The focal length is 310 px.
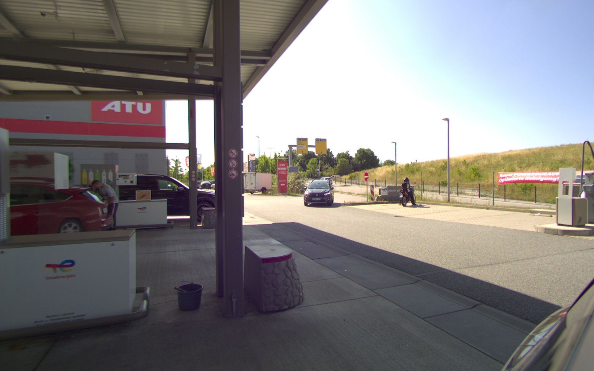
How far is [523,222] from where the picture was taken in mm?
10688

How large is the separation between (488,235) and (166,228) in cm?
945

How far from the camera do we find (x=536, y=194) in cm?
2937

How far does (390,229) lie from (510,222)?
4654mm

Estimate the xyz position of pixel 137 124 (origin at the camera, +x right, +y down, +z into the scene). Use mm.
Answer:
(-13775, -4929, 27280)

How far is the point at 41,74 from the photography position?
338 cm

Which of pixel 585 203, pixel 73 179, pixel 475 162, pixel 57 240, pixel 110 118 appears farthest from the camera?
pixel 475 162

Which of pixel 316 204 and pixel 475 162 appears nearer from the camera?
pixel 316 204

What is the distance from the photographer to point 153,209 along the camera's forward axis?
9680mm

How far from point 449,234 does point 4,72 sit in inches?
373

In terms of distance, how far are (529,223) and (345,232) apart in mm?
6393

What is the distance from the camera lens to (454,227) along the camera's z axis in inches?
389

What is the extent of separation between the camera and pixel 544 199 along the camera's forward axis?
28.3 m

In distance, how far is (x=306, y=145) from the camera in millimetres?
59299

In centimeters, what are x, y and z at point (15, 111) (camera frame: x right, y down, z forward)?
(-2179, -535, 2411)

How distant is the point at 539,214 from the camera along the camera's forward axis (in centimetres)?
1270

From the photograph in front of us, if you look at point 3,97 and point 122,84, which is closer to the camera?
point 122,84

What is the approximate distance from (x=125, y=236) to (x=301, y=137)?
51871 mm

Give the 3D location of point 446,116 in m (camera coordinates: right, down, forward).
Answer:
(9.32, -3.84, 18.64)

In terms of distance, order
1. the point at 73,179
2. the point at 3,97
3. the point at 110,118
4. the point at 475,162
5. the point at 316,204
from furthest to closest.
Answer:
the point at 475,162 → the point at 110,118 → the point at 316,204 → the point at 3,97 → the point at 73,179

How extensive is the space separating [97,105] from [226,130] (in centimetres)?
2830

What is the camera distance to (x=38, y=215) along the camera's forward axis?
257 inches

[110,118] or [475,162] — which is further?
[475,162]
